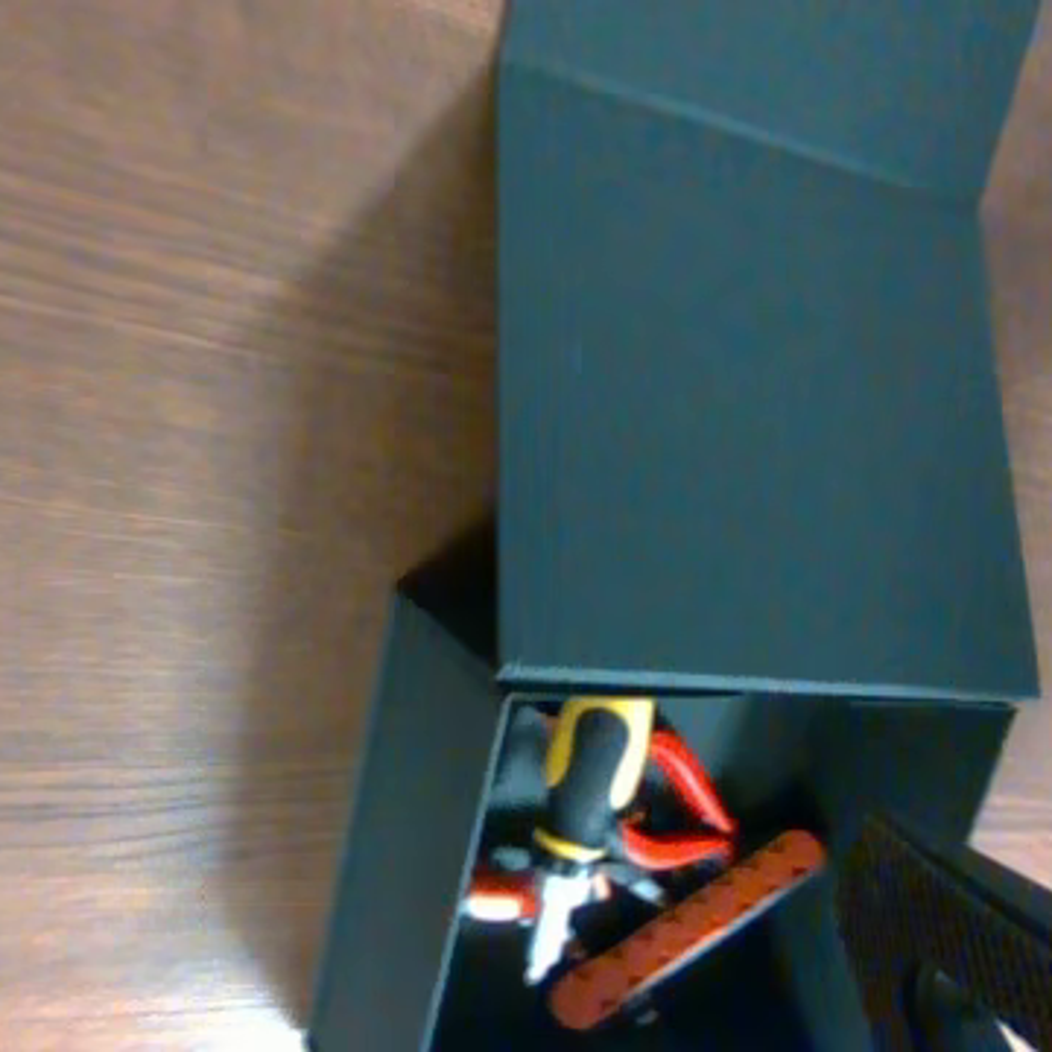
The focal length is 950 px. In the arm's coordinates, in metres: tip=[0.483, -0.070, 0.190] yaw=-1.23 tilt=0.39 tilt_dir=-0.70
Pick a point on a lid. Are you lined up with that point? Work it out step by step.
Lid: pixel (761, 521)
Going straight down, the gripper lands at: (165, 469)
Error right in the picture ≈ 0.166 m
Error up in the picture ≈ -0.013 m
Picture right, in the arm's axes = (cos(yaw), sin(yaw)) = (cos(-1.23), sin(-1.23)) = (0.334, -0.942)
Picture up, in the arm's axes = (-sin(yaw), cos(yaw)) = (0.942, 0.334)
Move = error right × picture right + error up × picture up = 0.166 × (0.334, -0.942) + (-0.013) × (0.942, 0.334) = (0.043, -0.161) m
New position = tip + move = (0.483, -0.070) + (0.043, -0.161) = (0.526, -0.231) m
Distance to move = √(0.043² + (-0.161)²) = 0.167 m
Lined up (within 0.02 m)? 0.167 ≥ 0.02, so no
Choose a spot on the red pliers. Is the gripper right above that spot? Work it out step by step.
Red pliers: pixel (676, 848)
Going straight down, the gripper lands at: (165, 469)
Error right in the picture ≈ 0.176 m
Error up in the picture ≈ -0.148 m
Picture right, in the arm's axes = (cos(yaw), sin(yaw)) = (cos(-1.23), sin(-1.23)) = (0.334, -0.942)
Picture up, in the arm's axes = (-sin(yaw), cos(yaw)) = (0.942, 0.334)
Move = error right × picture right + error up × picture up = 0.176 × (0.334, -0.942) + (-0.148) × (0.942, 0.334) = (-0.081, -0.215) m
New position = tip + move = (0.483, -0.070) + (-0.081, -0.215) = (0.402, -0.285) m
Distance to move = √((-0.081)² + (-0.215)²) = 0.230 m
Lined up (within 0.02 m)? 0.230 ≥ 0.02, so no
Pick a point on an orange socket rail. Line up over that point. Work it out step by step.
Orange socket rail: pixel (729, 904)
Going straight down, the gripper lands at: (165, 469)
Error right in the picture ≈ 0.201 m
Error up in the picture ≈ -0.176 m
Picture right, in the arm's axes = (cos(yaw), sin(yaw)) = (cos(-1.23), sin(-1.23)) = (0.334, -0.942)
Picture up, in the arm's axes = (-sin(yaw), cos(yaw)) = (0.942, 0.334)
Move = error right × picture right + error up × picture up = 0.201 × (0.334, -0.942) + (-0.176) × (0.942, 0.334) = (-0.099, -0.248) m
New position = tip + move = (0.483, -0.070) + (-0.099, -0.248) = (0.384, -0.318) m
Distance to move = √((-0.099)² + (-0.248)²) = 0.267 m
Lined up before the move (within 0.02 m)? 0.267 ≥ 0.02, so no
